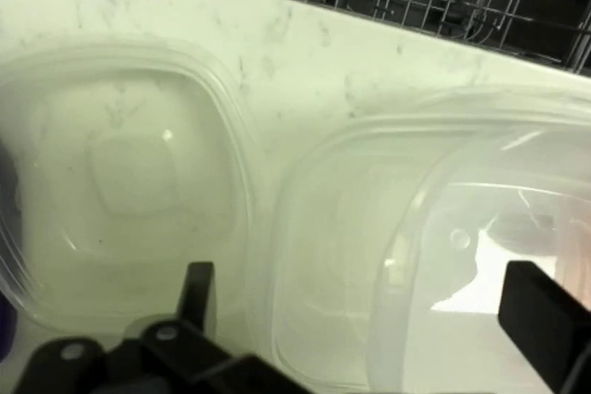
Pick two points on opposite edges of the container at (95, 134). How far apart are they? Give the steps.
Actual span ≈ 19.6 cm
Edges: (76, 42), (129, 323)
Span in pixels = sqrt((129 - 76)^2 + (323 - 42)^2) = 286 px
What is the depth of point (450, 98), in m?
0.30
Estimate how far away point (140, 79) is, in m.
0.31
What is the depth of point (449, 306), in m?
0.36
